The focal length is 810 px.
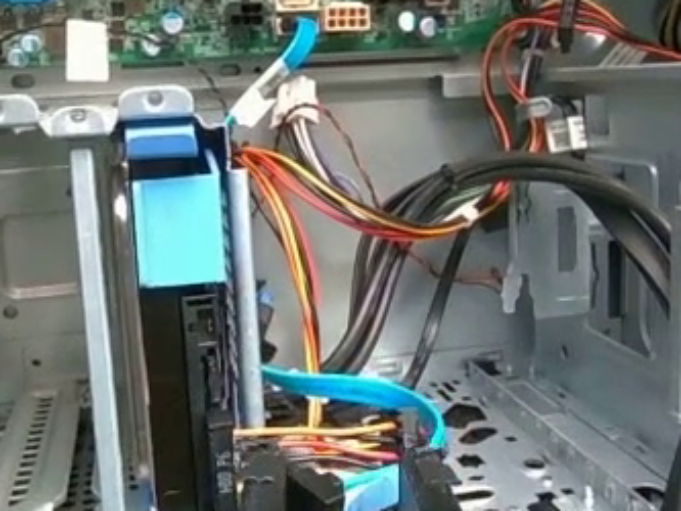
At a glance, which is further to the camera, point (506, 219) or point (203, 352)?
point (506, 219)

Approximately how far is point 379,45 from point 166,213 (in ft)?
0.58

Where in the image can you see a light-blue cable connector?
(371, 491)

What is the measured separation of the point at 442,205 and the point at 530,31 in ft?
0.30

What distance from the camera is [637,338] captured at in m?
0.32

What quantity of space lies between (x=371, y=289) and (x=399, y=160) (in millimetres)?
82

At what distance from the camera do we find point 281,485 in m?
0.15

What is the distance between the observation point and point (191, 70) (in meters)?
0.33

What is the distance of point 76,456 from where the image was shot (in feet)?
0.92

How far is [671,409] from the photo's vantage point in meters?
0.24

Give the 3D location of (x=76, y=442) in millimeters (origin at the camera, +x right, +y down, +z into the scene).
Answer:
(-95, 67, 290)

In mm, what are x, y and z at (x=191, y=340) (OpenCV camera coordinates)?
(-38, 21, 207)

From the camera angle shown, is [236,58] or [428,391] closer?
[236,58]

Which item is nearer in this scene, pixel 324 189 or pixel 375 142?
pixel 324 189

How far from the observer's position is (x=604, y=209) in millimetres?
287

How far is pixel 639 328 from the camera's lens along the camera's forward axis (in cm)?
31.5

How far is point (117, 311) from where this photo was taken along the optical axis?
8.10 inches
